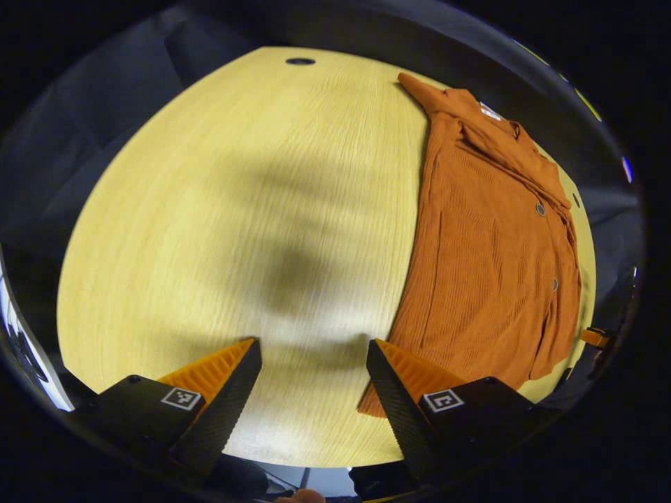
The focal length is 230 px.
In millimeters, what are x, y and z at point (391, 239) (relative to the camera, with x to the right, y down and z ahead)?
(43, -11, 170)

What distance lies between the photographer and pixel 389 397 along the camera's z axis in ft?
0.290

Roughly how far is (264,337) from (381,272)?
10.1 cm

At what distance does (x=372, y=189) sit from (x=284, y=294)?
0.116 metres

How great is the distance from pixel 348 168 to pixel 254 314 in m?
0.151

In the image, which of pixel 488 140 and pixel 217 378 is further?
pixel 488 140

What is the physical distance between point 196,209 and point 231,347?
122mm

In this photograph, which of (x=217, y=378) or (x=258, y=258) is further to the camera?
(x=258, y=258)

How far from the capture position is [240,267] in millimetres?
149

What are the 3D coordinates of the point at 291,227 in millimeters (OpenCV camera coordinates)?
(-32, -20, 160)

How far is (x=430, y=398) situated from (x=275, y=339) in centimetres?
11.4

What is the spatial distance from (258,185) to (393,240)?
0.384 ft

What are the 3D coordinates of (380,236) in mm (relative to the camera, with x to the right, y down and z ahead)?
(35, -13, 169)

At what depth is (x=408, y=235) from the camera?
0.173 metres

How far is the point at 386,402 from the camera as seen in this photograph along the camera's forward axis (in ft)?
0.297

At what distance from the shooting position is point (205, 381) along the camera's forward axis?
0.077 m

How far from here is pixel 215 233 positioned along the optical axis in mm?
151

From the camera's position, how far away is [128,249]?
0.135m

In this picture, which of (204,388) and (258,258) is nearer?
(204,388)

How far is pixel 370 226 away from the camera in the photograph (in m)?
0.169

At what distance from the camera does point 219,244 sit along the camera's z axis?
0.150m
